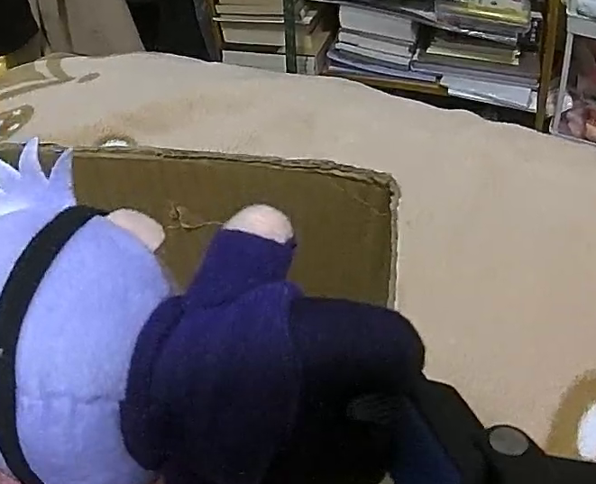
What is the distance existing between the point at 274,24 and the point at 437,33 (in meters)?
0.317

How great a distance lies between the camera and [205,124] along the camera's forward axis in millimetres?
404

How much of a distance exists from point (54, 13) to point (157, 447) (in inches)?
44.82

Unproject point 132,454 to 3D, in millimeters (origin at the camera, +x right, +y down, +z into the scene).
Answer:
(-27, 38, 91)

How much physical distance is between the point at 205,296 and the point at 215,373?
0.58 inches

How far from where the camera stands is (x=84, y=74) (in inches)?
19.40

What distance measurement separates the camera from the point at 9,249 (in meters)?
0.090

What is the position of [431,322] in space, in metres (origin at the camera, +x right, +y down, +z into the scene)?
(0.068, 0.040, 0.272)

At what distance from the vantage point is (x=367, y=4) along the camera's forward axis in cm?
96.8

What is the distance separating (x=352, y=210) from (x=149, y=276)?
9.9 centimetres

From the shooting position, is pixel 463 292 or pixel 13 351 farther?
pixel 463 292

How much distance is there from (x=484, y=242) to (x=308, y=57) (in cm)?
80.9

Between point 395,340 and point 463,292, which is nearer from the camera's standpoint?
point 395,340

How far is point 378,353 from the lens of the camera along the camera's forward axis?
0.090m

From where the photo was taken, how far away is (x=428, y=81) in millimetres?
1009

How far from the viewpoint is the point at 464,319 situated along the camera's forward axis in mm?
271

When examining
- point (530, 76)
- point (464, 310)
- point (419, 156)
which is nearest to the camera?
point (464, 310)

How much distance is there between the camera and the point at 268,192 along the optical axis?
186 mm

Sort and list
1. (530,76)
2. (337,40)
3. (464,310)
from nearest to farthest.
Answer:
1. (464,310)
2. (530,76)
3. (337,40)

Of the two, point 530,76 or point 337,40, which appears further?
point 337,40

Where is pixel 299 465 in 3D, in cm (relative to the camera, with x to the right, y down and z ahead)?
(0.2, 3.8, 9.0)

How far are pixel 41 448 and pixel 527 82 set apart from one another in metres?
1.048

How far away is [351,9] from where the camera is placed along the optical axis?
0.982 metres
